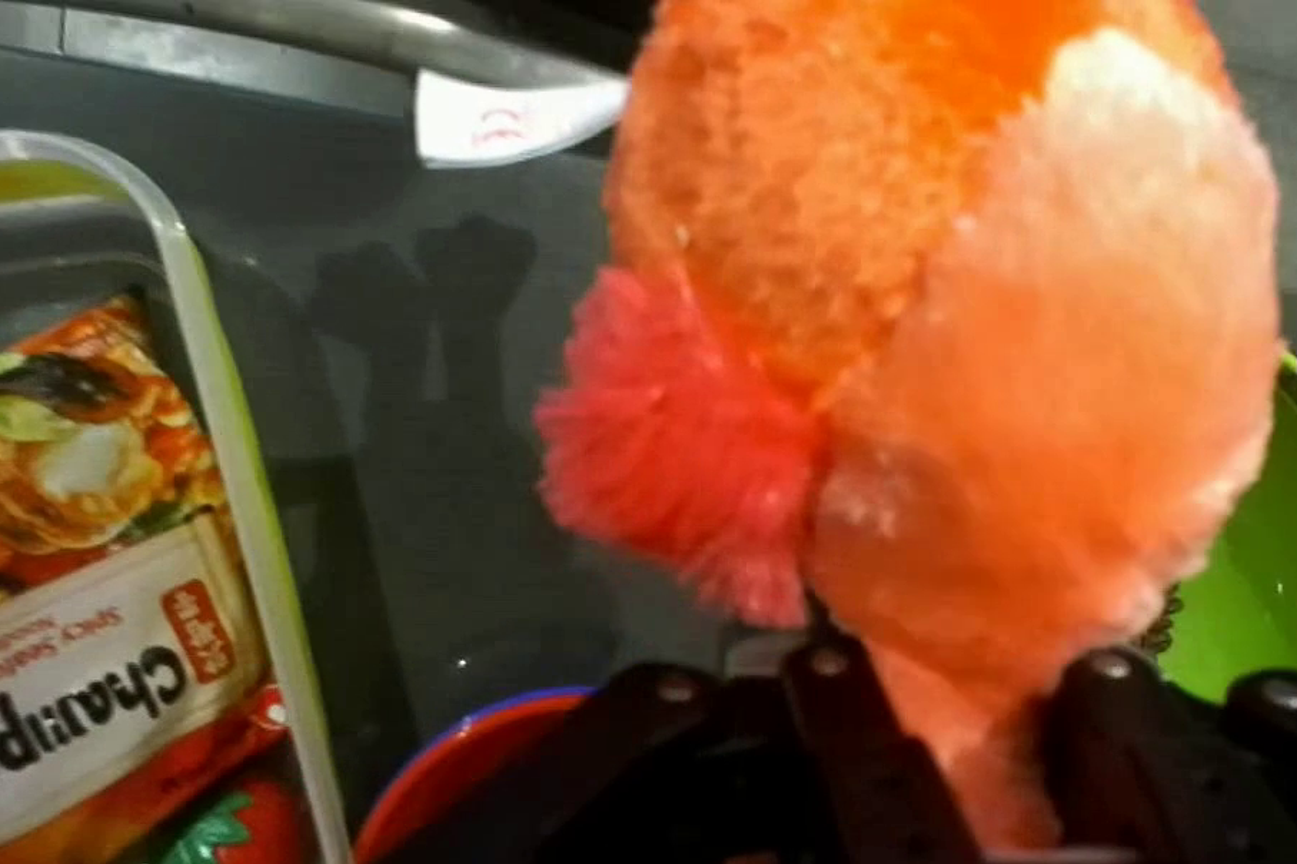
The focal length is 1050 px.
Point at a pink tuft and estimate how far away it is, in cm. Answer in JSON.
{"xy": [682, 441], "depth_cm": 12.1}
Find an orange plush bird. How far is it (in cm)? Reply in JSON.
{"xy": [911, 405], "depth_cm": 11.4}
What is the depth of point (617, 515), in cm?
12.4
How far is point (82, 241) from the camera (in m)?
0.314
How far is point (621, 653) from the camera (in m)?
0.375
